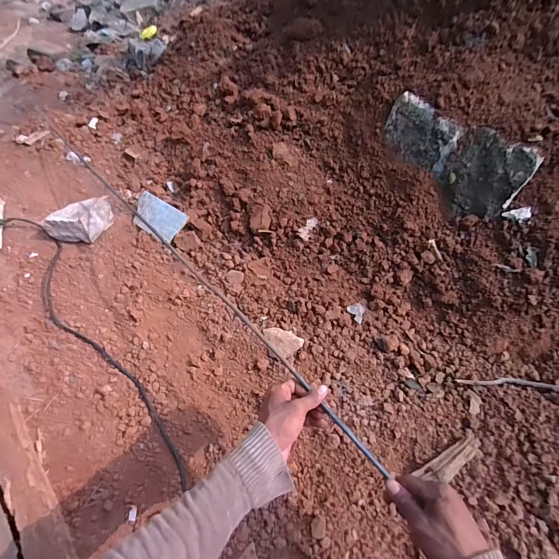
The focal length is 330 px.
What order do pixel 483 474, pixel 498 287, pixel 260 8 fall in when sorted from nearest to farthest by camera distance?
pixel 483 474 → pixel 498 287 → pixel 260 8

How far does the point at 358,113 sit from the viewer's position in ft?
2.944

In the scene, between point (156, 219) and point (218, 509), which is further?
point (156, 219)

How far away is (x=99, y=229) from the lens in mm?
931

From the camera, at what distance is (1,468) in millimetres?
587

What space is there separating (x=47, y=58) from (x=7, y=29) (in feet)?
1.784

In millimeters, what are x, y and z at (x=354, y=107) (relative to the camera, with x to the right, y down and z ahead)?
(204, -468, 912)

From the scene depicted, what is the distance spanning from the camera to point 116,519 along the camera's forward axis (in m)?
0.567

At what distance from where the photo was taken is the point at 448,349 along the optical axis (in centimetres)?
71.8

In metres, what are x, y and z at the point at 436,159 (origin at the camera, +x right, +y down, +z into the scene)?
(0.386, -0.295, 0.816)

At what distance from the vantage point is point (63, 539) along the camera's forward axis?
0.528 metres

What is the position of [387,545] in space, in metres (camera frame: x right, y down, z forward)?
(0.175, 0.428, 0.526)

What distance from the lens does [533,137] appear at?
714mm

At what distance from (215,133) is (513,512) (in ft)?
3.729

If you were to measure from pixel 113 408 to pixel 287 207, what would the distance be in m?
0.606

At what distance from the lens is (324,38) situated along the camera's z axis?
102.0 centimetres

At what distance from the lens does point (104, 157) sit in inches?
45.27

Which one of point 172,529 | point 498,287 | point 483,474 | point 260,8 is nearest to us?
point 172,529

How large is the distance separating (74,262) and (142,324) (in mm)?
289

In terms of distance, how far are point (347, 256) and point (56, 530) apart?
2.515ft

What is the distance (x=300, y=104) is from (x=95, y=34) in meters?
1.372

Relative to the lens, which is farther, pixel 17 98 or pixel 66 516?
pixel 17 98

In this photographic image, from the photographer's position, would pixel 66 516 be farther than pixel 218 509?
Yes
